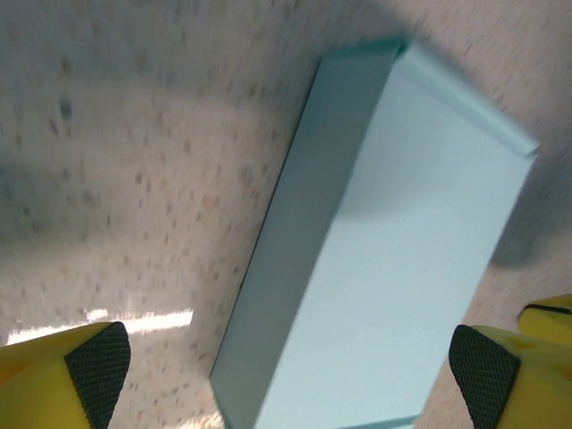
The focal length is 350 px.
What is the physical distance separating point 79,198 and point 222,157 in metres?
0.050

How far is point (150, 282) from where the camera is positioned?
0.132m

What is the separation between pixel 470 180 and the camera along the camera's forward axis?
14.3 centimetres

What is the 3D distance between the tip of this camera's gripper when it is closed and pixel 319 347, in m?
0.041

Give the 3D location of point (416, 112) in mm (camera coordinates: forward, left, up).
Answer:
(119, -45, 35)

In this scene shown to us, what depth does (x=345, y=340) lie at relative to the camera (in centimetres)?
13.5

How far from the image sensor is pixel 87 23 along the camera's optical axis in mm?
101

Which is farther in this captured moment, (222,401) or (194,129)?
(222,401)

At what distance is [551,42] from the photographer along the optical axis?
217mm

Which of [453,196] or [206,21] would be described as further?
[453,196]

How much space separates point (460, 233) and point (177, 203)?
0.389 ft

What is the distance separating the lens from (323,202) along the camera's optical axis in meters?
0.123

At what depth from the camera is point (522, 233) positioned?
0.268 meters

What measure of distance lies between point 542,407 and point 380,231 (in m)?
0.072

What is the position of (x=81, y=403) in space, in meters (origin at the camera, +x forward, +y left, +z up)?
(0.074, 0.044, -0.041)

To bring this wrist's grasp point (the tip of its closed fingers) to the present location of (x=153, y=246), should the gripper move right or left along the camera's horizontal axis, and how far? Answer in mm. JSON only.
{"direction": "left", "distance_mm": 50}

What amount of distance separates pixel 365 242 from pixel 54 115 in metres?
0.108

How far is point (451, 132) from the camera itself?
130 mm

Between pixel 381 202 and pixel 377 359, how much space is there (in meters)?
0.071

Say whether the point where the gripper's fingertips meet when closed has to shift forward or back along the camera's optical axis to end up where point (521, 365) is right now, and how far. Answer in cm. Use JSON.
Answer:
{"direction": "back", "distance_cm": 2.6}

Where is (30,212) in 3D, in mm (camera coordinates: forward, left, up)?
(107, 79, 1)

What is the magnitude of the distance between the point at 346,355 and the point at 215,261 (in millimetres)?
64

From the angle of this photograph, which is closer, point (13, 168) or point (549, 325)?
point (13, 168)

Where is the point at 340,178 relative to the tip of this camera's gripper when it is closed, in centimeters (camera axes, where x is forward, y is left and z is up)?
(2.5, -1.7, 4.6)

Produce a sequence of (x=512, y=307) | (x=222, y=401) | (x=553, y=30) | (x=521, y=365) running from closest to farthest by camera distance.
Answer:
(x=521, y=365)
(x=222, y=401)
(x=553, y=30)
(x=512, y=307)

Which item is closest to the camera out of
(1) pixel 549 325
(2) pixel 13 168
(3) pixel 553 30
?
(2) pixel 13 168

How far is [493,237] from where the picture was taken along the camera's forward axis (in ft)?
0.535
